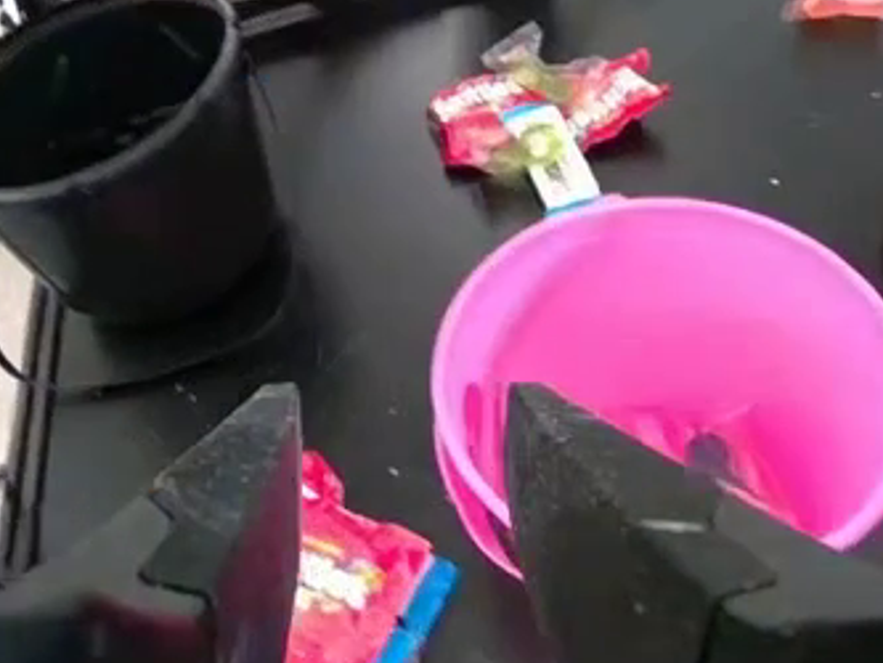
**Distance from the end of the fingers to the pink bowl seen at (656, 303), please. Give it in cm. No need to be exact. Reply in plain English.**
Distance from the fingertips to the pink bowl seen at (656, 303): 26 cm.

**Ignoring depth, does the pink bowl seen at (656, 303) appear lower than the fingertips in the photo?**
No.

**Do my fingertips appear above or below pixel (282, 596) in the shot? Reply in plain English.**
In the shot, the fingertips are above pixel (282, 596).

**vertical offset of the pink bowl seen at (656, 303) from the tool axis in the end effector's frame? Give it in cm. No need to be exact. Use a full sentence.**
The gripper should go 7 cm down.

